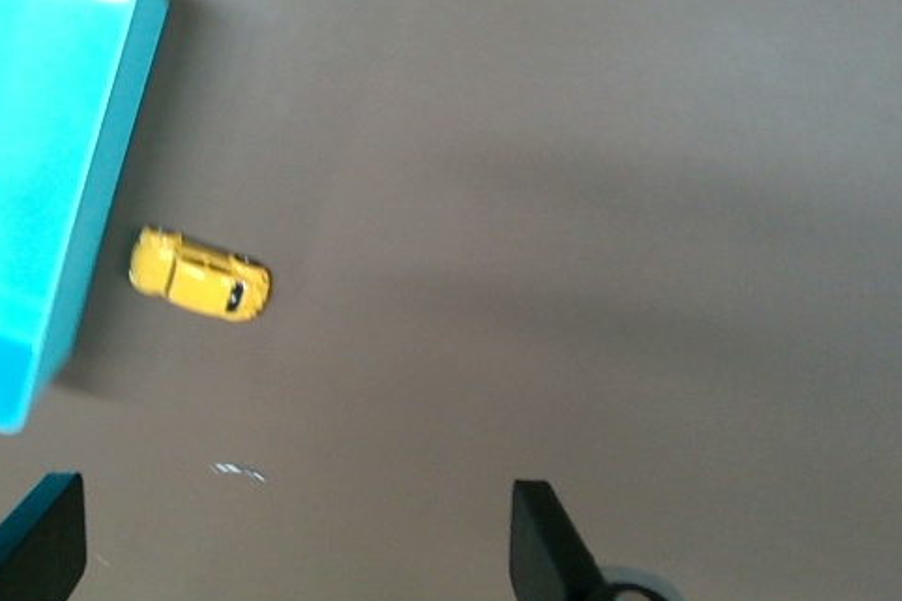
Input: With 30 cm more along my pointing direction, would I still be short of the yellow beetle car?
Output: Yes
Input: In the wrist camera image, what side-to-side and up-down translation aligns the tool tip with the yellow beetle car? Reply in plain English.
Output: Needs 9 cm to the left and 0 cm up to point at the yellow beetle car.
